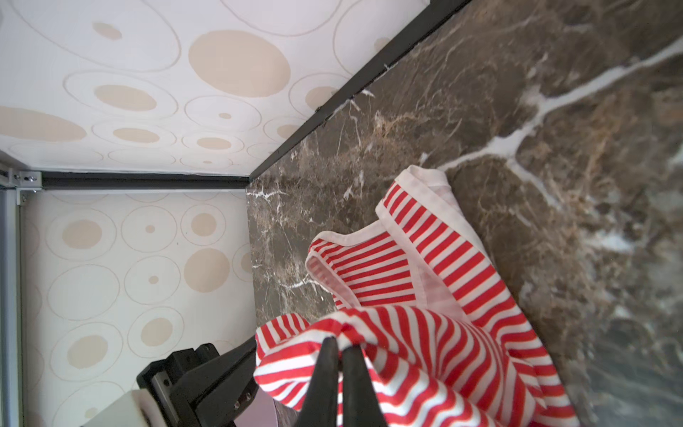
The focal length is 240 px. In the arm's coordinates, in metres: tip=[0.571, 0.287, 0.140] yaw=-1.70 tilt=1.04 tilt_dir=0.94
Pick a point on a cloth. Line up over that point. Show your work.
Cloth: pixel (459, 362)
Where the gripper would land: (468, 294)
Gap right in the image ~ 0.015 m, after correcting for the viewing angle (in raw pixels, the point is left of the landing spot)
Gap up in the image ~ -0.018 m
Image right, in the arm's axes = (cos(yaw), sin(yaw)) = (cos(-1.70), sin(-1.70)) = (-0.129, -0.992)
Image up, in the arm's axes = (-sin(yaw), cos(yaw)) = (0.992, -0.129)
Move = gap right * image right + gap up * image up = 0.015 * (-0.129, -0.992) + (-0.018) * (0.992, -0.129) = (-0.020, -0.013) m
Target = tip + move = (0.571, 0.287) + (-0.020, -0.013) = (0.551, 0.274) m
Distance to move = sqrt((-0.020)**2 + (-0.013)**2) = 0.024 m
Lined up to begin with (within 0.02 m)? 0.024 >= 0.02, so no
